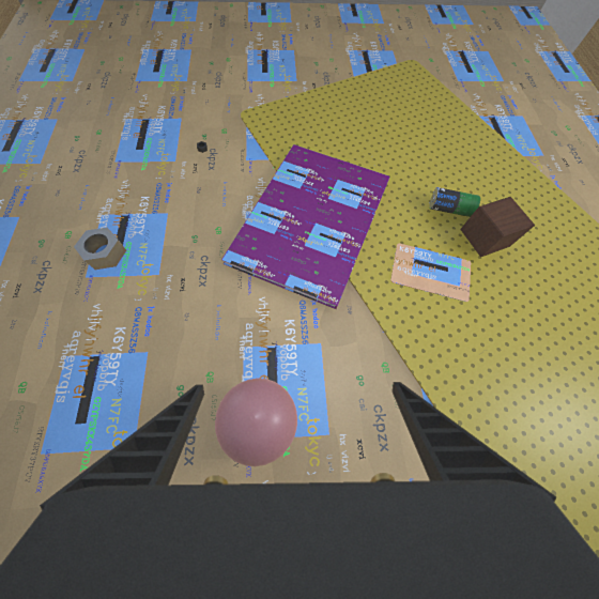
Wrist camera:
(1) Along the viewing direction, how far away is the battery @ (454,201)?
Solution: 35.8 centimetres
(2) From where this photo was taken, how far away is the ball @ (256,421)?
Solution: 21.5 centimetres
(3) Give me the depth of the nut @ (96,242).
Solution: 33.7 centimetres
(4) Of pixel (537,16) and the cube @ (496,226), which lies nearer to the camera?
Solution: the cube @ (496,226)
